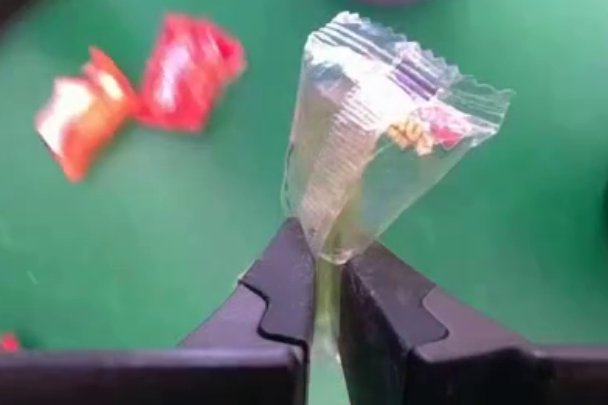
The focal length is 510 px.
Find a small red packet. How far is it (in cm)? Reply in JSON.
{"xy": [196, 64], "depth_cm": 35.8}
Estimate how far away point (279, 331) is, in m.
0.06
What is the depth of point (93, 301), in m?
0.34
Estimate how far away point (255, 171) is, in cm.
34.0
